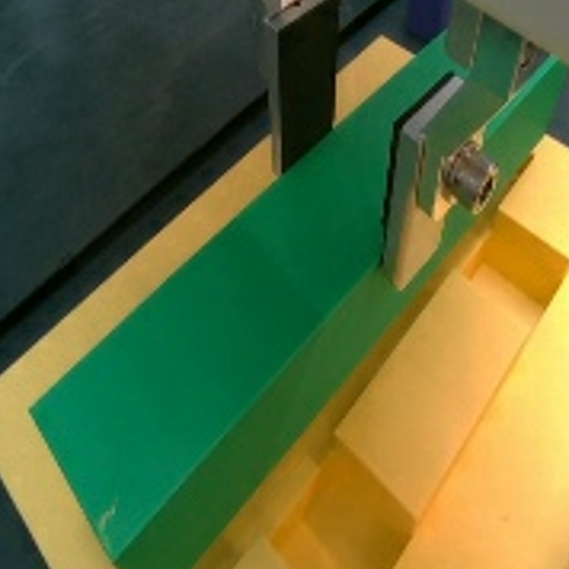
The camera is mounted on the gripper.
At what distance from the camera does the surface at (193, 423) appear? ~11.4 cm
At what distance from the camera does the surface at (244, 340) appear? ~12.4 cm
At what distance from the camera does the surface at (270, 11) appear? ~12.6 cm
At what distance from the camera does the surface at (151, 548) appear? ~11.0 cm
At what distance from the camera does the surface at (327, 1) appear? ~13.2 cm
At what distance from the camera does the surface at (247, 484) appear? ~13.4 cm
